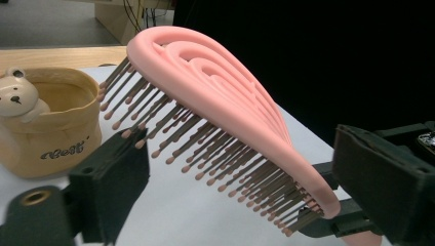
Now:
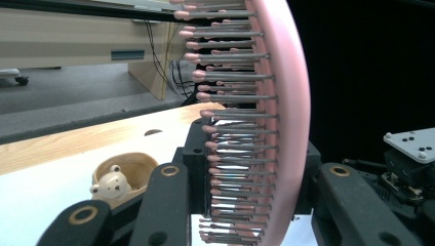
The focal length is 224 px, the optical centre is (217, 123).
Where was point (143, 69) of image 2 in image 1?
[112, 15]
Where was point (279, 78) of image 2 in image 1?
moved
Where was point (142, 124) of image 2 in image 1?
[95, 56]
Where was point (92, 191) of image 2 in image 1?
out of view
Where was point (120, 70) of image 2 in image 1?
[85, 14]
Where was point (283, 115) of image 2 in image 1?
moved
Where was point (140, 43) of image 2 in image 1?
out of view
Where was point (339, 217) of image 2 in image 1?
on the gripper
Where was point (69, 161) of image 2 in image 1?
out of view
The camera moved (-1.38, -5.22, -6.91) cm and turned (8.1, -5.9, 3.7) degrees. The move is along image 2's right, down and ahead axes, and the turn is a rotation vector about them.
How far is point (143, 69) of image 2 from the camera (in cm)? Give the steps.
Same point in image 1: (112, 15)
Lens distortion: small
Corrected for the turn = (112, 15) rotated by (-8.1, 5.9, -3.7) degrees = (138, 61)
Disparity in y = 61 - 69 = -8 px, too small to triangulate
Estimated depth ≈ 184.9 cm
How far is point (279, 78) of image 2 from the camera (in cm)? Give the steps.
Same point in image 1: it moved, so can't triangulate
Estimated depth ≈ 6.5 cm
